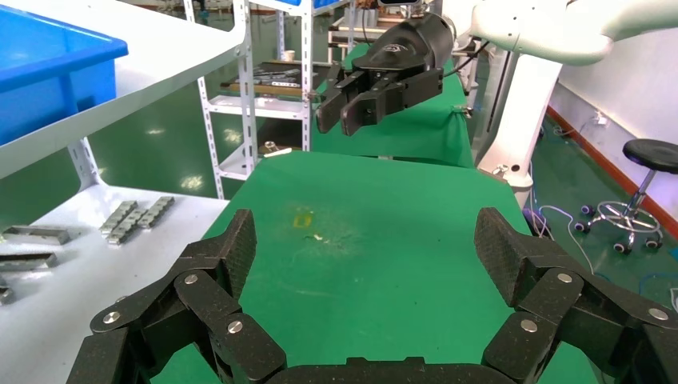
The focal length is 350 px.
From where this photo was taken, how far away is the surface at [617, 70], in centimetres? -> 319.3 centimetres
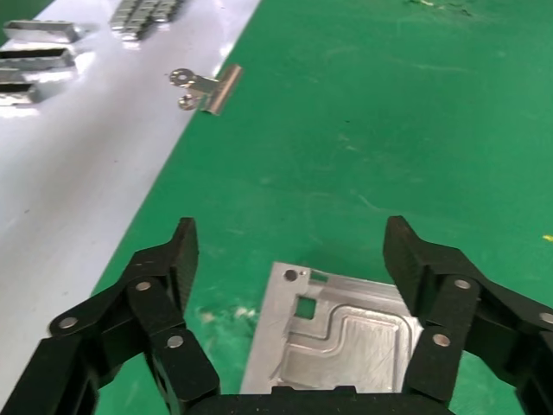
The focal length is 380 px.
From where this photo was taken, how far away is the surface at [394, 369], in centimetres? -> 23.0 centimetres
